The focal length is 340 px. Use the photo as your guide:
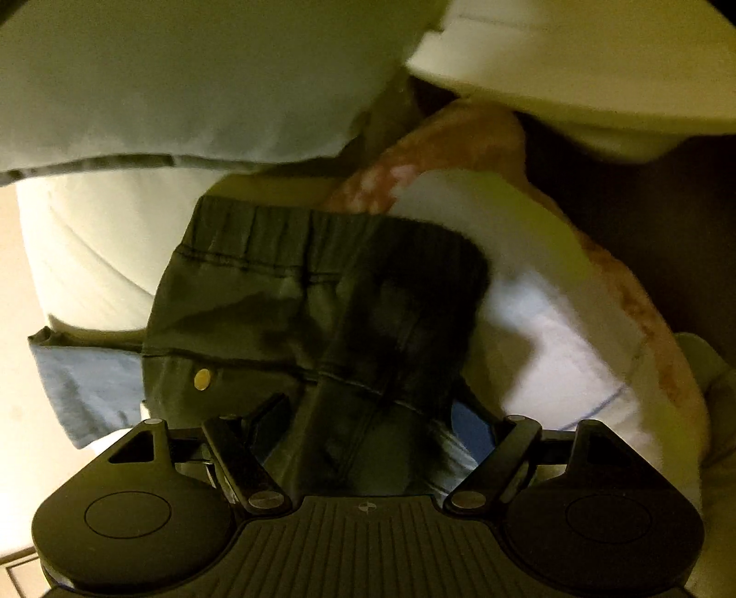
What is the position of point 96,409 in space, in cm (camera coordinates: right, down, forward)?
(-33.7, 11.5, 31.4)

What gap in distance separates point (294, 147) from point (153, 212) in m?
0.11

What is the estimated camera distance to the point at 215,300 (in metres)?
0.21

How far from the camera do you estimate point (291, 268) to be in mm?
208

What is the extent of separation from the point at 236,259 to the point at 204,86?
0.376 ft

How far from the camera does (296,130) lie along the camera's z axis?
0.622 ft

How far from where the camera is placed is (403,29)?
0.496ft

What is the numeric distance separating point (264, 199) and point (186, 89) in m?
0.11

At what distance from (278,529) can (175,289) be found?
0.21 meters

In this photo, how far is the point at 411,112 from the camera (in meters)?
0.24

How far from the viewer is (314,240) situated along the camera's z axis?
0.689 ft

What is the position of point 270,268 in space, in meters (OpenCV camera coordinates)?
(-0.062, -0.031, 0.210)

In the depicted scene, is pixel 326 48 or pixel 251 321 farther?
pixel 251 321

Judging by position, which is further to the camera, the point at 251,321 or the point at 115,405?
the point at 115,405

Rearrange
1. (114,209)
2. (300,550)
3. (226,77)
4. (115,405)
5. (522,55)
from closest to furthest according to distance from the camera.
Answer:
(300,550) < (226,77) < (522,55) < (114,209) < (115,405)

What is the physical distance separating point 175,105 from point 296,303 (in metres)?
0.14

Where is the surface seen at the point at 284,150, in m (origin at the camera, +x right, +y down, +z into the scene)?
(-0.055, -0.110, 0.203)

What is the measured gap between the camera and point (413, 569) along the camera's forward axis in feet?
0.13

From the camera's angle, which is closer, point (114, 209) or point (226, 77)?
point (226, 77)

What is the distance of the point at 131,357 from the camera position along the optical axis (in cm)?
26.7

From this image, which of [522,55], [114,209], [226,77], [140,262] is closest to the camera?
[226,77]

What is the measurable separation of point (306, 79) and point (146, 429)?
0.18 m

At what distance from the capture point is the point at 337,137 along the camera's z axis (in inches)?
8.63
